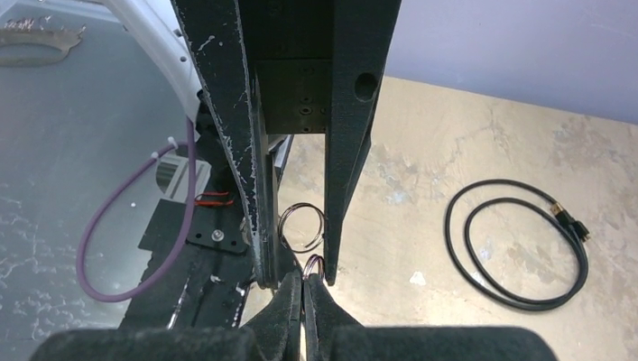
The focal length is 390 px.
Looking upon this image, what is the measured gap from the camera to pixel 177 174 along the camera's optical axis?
1.556 ft

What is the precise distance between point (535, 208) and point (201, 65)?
500 mm

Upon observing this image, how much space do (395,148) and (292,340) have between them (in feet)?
1.615

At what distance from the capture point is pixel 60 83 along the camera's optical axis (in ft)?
1.806

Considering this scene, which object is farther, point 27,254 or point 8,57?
point 8,57

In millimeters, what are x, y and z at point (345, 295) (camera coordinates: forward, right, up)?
(417, 28, -124)

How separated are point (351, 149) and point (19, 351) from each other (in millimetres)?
393

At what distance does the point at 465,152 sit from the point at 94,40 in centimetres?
58.9

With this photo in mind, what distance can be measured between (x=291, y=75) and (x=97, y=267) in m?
0.358

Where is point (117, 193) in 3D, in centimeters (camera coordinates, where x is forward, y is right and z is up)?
(45.2, -23.7, -1.5)

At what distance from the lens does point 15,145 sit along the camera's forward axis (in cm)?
48.0

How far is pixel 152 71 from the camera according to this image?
22.91 inches

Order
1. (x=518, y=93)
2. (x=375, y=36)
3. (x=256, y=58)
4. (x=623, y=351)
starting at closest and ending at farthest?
(x=375, y=36) → (x=256, y=58) → (x=623, y=351) → (x=518, y=93)

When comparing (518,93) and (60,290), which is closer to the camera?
(60,290)

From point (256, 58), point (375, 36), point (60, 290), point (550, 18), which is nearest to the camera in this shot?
point (375, 36)

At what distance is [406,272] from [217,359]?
1.415 feet

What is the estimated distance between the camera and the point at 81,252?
407mm

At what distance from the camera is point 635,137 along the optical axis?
609 mm

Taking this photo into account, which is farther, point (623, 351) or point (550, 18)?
point (550, 18)

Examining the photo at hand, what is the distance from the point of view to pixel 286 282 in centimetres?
11.9

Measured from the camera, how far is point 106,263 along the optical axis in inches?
15.91

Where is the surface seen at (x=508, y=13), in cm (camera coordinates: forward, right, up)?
(55.8, 26.3, 23.1)

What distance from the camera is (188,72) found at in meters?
0.362
